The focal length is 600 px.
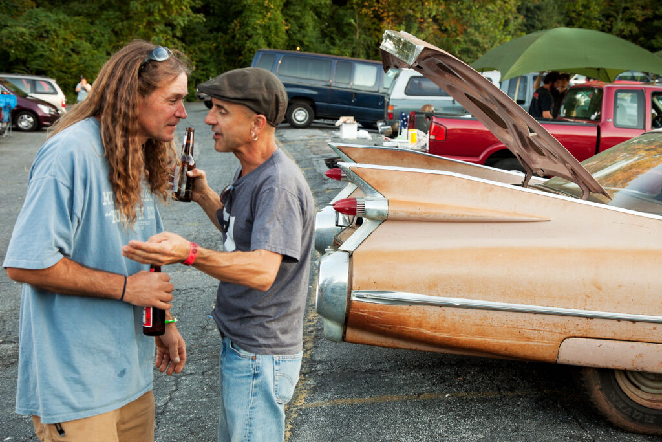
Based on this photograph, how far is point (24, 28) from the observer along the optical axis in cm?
2730

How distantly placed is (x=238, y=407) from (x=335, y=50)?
31.7 meters

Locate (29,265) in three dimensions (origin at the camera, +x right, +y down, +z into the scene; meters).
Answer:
(-0.83, 0.12, 1.67)

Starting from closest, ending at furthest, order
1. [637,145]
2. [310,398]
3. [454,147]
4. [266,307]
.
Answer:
[266,307] < [310,398] < [637,145] < [454,147]

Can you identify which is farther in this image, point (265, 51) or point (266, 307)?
point (265, 51)

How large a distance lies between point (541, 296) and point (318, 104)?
51.0 feet

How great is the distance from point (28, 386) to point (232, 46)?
3415cm

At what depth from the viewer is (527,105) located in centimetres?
1603

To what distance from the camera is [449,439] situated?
3055mm

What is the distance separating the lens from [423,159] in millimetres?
4039

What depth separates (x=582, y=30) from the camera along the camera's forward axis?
10820mm

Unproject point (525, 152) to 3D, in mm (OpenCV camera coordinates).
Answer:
(1183, -416, 3668)

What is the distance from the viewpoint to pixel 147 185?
85.3 inches

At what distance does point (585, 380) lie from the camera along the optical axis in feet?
10.2

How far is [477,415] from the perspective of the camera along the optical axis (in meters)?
3.28

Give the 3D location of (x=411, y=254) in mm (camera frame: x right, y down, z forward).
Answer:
(384, 160, 2879)

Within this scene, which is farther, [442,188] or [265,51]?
[265,51]

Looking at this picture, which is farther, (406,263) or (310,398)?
(310,398)

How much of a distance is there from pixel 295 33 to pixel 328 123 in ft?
44.5

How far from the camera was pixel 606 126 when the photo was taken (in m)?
8.01

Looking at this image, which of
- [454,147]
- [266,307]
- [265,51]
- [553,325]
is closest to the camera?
[266,307]

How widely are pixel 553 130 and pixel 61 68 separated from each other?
1040 inches

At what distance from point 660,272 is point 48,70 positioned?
30079 millimetres
